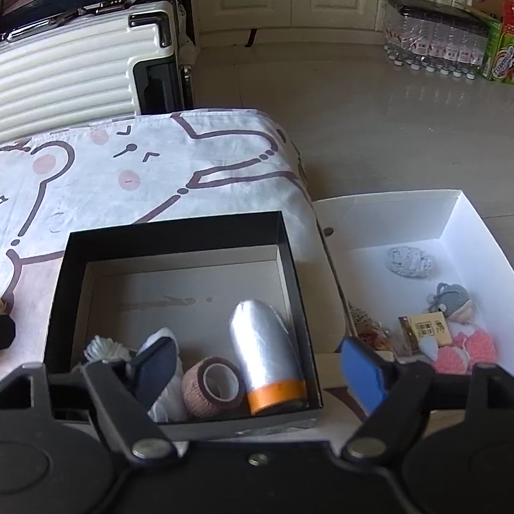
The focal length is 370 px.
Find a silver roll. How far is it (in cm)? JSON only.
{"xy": [262, 349], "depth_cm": 27.2}
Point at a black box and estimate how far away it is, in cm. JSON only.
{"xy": [176, 234], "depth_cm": 33.2}
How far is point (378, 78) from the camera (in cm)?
108.8
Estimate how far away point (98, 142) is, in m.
0.523
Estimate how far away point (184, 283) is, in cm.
35.5
